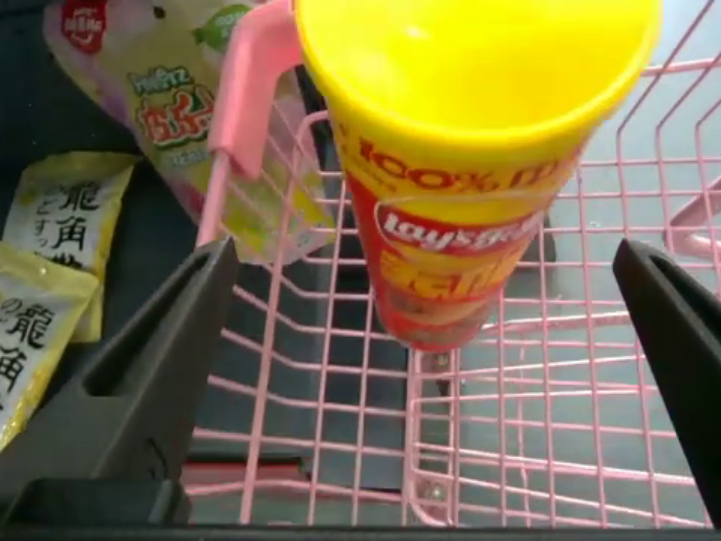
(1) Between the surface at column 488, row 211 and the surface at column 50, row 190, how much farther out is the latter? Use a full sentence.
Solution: From the viewpoint, the surface at column 50, row 190 is farther than the surface at column 488, row 211 by approximately 15.4 inches.
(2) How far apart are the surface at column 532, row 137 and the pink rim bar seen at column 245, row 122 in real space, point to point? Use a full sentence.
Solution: The estimated distance from the pink rim bar seen at column 245, row 122 to the surface at column 532, row 137 is 6.4 inches.
